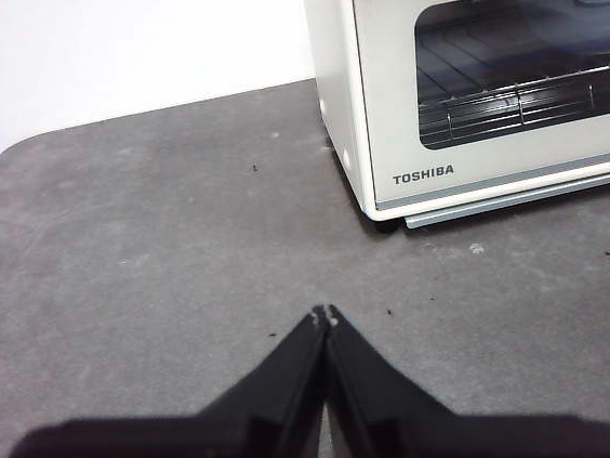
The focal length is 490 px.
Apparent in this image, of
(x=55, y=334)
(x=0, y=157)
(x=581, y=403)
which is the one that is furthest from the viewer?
(x=0, y=157)

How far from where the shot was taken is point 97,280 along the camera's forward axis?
1.256 ft

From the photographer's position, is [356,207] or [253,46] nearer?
[356,207]

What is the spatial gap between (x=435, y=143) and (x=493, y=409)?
0.16 meters

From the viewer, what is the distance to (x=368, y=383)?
0.288 ft

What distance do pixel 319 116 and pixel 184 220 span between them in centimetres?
23.9

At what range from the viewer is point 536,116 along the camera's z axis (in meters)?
0.31

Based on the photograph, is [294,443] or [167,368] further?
[167,368]

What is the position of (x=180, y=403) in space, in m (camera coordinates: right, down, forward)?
(-0.067, 0.094, 0.271)

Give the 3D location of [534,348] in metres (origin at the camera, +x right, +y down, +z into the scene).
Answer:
(0.121, 0.063, 0.257)

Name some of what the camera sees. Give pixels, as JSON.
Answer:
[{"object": "bowl", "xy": [602, 22]}]

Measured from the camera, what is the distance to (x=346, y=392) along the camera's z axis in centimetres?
8.7

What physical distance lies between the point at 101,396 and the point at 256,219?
0.605 feet

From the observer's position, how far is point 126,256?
1.333 ft

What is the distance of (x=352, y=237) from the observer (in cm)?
37.1

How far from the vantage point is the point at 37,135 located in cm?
71.7

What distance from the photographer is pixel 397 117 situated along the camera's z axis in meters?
0.30

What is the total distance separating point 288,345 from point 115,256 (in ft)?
1.12
